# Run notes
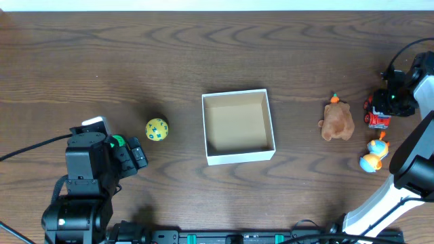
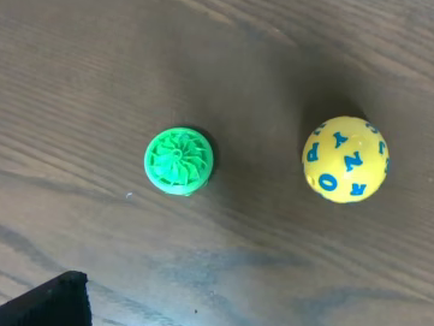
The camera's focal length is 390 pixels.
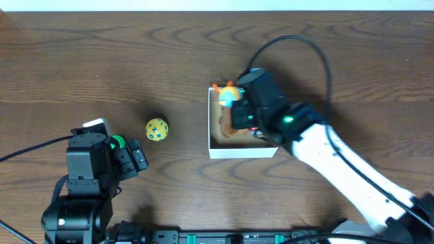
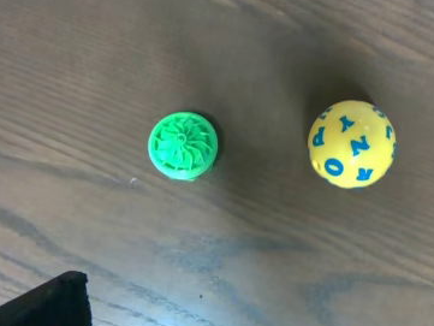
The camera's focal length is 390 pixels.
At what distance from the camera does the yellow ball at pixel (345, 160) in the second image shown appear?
0.269 m.
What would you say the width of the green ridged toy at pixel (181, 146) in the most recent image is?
0.052 m.
